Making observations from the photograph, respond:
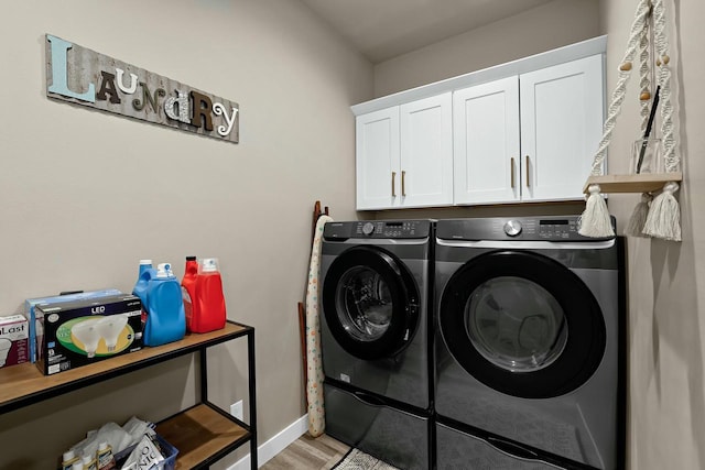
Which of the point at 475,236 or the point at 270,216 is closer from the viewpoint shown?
the point at 475,236

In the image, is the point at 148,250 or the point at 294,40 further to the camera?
the point at 294,40

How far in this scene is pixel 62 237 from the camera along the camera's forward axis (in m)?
1.11

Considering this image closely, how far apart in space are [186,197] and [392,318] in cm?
119

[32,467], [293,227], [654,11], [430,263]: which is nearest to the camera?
[654,11]

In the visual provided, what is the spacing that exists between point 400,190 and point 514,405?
4.81 ft

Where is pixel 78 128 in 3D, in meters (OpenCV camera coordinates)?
(-1.00, -0.39, 1.14)

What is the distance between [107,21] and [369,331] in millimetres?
1904

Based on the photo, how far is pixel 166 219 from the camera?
54.6 inches

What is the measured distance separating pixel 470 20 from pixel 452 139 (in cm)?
94

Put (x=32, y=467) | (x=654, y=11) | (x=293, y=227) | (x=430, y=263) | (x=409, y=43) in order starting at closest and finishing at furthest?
1. (x=654, y=11)
2. (x=32, y=467)
3. (x=430, y=263)
4. (x=293, y=227)
5. (x=409, y=43)

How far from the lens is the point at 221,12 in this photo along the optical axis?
5.24 feet

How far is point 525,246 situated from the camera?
1.38m

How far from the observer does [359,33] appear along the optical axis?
2.39 m

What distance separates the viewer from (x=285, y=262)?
1.96 metres

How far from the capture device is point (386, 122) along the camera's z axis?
7.75 ft

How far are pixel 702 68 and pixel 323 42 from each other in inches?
85.0

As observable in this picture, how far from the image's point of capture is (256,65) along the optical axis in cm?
177

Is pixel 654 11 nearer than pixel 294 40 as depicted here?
Yes

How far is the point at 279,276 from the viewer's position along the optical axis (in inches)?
75.6

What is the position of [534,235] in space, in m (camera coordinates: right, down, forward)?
(0.80, 0.00, 1.37)

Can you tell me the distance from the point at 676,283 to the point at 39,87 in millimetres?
1942

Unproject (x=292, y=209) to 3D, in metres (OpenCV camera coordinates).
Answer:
(-0.38, -0.16, 2.00)
